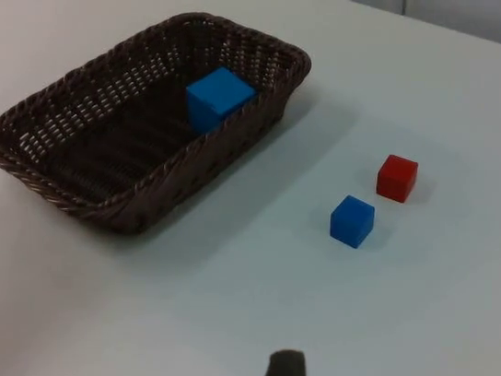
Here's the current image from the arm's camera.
(1) Would a 20 millimeters slot accommodate the small blue block near (352, 222) widthwise?
Solution: Nope
(2) distance camera the small blue block near (352, 222)
I need it in millimetres. Just the number.
Solution: 482
